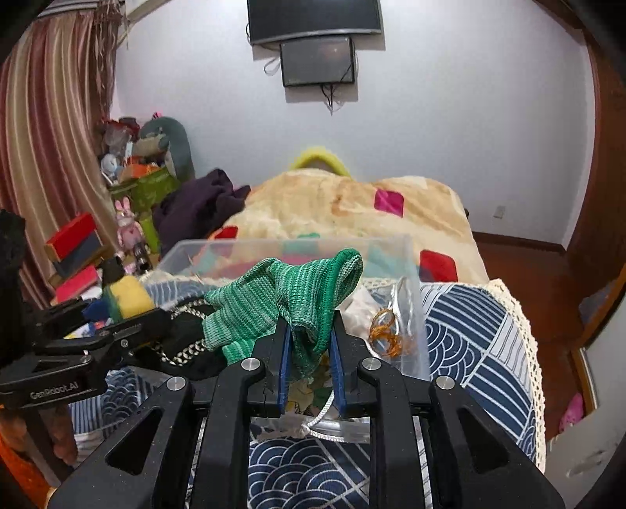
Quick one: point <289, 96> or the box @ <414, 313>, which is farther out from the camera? Point <289, 96>
